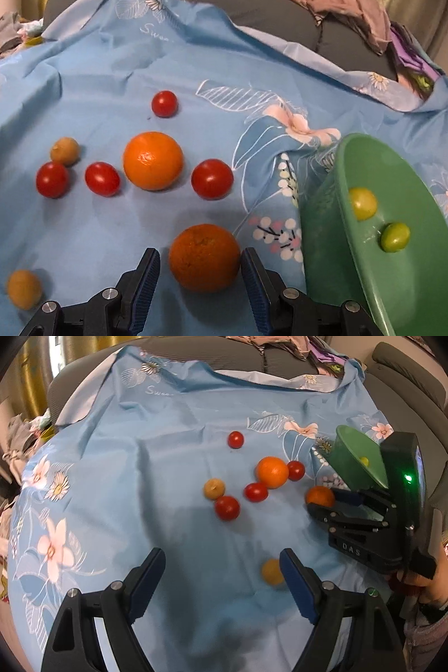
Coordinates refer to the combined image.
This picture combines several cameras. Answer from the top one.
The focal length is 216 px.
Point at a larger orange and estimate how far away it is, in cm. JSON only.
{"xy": [153, 160], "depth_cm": 14.2}
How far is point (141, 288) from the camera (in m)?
0.08
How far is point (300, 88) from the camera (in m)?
0.33
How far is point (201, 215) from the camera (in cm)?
16.0
